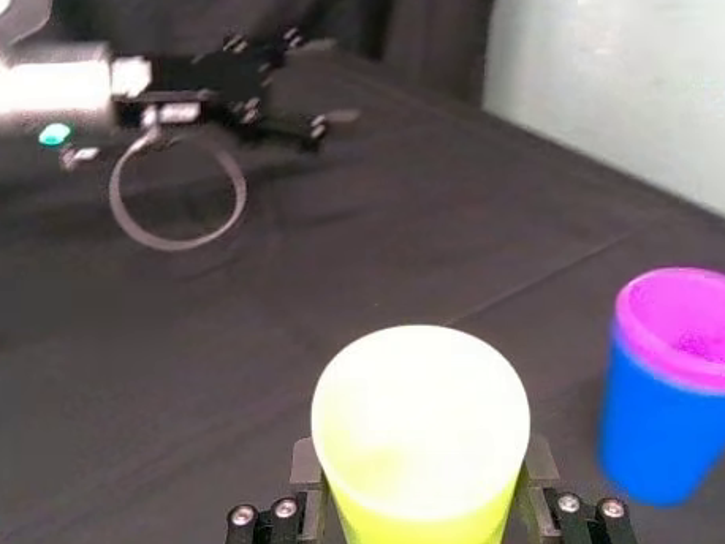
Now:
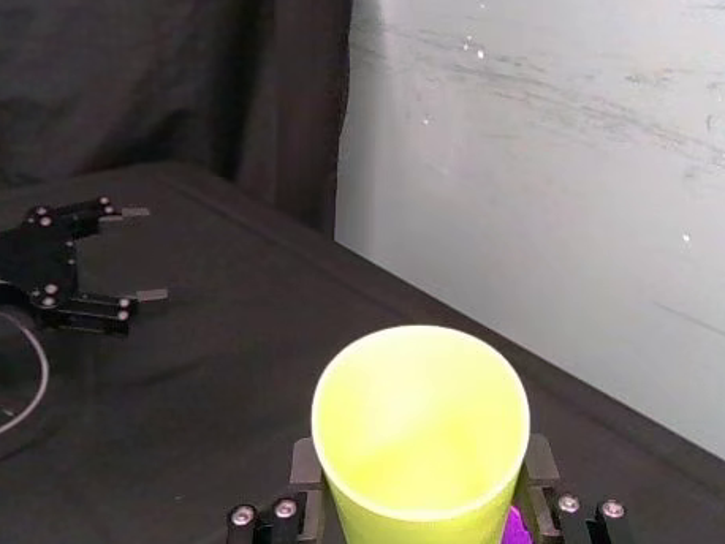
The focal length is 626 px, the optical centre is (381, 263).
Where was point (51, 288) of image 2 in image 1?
[253, 102]
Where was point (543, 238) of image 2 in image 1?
[715, 117]
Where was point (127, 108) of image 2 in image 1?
out of view
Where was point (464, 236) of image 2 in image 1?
[620, 122]
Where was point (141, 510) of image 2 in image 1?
[332, 319]
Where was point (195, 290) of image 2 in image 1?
[358, 149]
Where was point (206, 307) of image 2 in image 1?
[371, 163]
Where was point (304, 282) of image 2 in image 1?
[466, 145]
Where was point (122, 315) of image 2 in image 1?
[316, 132]
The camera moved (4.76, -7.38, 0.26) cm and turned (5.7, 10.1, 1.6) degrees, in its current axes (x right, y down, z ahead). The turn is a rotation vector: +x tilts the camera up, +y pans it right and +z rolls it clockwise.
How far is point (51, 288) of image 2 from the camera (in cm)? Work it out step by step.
Match in image 1: (253, 102)
Lens distortion: small
Without the rotation = (253, 102) rotated by (-5.7, -10.1, -1.6) degrees = (133, 166)
Shift in y = 166 - 288 = -122 px
Pixels from centre = 166 - 263 = -97 px
Depth = (focal length * move down - pixels from centre * move ahead) / shift = (626 * (-7.38) - (-97) * 0.26) / (-122) = (-4619.88 - (-25.22)) / (-122) = -4594.66 / (-122) = 37.7 cm
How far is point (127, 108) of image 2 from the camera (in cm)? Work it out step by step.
Match in image 1: out of view, so can't triangulate
Estimated depth ≈ 80.5 cm
